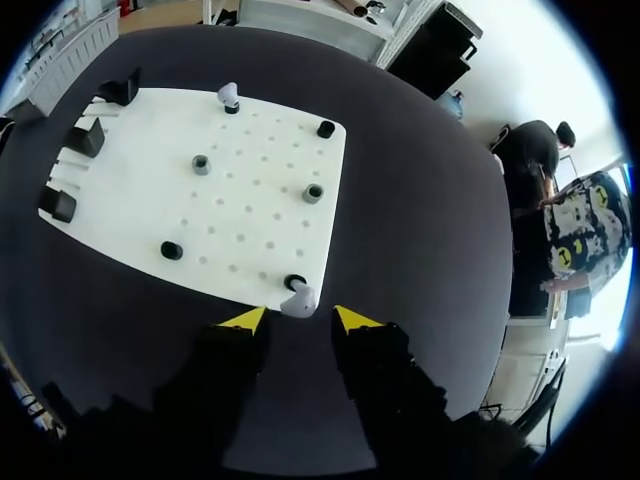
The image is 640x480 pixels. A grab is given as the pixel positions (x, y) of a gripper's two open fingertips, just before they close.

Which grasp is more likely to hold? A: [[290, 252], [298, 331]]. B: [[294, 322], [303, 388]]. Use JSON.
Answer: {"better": "A", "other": "misses"}

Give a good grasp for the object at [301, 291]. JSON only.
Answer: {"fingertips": [[262, 283], [321, 299]]}

